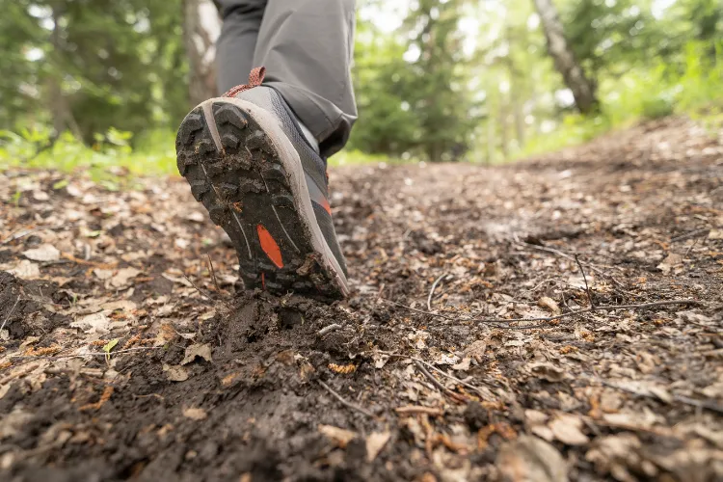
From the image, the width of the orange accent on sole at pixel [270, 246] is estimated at 17 mm.
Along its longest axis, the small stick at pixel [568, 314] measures 329 mm.
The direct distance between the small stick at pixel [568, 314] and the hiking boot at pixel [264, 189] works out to 359 mm.
